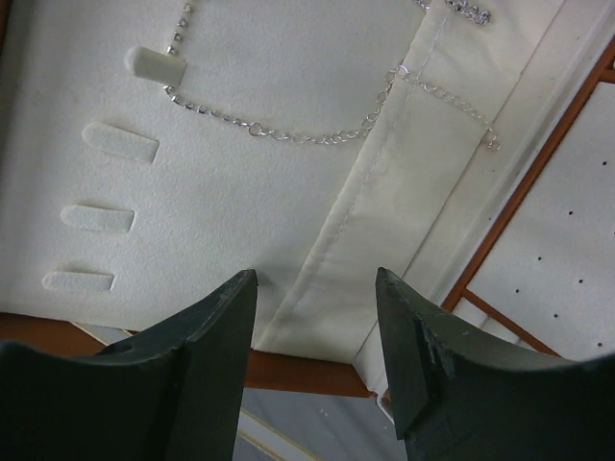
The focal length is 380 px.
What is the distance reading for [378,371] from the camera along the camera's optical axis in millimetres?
180

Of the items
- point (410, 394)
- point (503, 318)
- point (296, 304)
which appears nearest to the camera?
point (410, 394)

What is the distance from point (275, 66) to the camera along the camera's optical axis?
121 millimetres

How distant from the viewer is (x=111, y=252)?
0.129 metres

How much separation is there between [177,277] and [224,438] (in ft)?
0.202

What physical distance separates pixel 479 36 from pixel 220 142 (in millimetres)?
102

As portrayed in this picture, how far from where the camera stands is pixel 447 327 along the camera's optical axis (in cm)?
8.8

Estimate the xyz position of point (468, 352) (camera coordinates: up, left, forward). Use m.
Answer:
(-0.023, -0.029, 0.070)

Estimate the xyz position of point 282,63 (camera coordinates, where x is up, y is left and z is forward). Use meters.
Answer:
(0.054, 0.010, 0.121)

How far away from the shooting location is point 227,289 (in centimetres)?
12.1

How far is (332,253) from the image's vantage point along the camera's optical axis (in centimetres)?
15.7

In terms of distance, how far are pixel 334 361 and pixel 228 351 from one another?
0.310ft

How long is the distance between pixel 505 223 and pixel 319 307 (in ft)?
0.278

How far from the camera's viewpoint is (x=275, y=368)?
0.166 meters

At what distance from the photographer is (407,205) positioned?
0.516 feet

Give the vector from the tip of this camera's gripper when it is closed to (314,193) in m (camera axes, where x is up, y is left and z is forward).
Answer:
(0.034, 0.000, -0.004)

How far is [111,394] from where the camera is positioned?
0.166 feet

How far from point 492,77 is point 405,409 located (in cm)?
12.6

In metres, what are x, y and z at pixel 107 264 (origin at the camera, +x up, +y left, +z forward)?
(-0.012, 0.072, 0.131)

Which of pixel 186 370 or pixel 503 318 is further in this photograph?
pixel 503 318

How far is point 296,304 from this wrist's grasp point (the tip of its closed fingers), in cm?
2.1

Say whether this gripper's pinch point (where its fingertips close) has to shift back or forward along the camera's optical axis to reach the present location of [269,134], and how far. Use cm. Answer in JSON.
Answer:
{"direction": "back", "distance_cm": 2.0}

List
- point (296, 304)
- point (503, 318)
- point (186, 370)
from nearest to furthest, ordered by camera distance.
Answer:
point (186, 370) → point (503, 318) → point (296, 304)

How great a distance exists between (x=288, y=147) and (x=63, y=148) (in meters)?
0.070

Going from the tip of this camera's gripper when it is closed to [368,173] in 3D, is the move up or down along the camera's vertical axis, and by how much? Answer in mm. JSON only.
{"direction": "up", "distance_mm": 42}

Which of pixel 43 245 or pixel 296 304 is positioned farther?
pixel 296 304

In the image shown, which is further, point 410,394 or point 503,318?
point 503,318
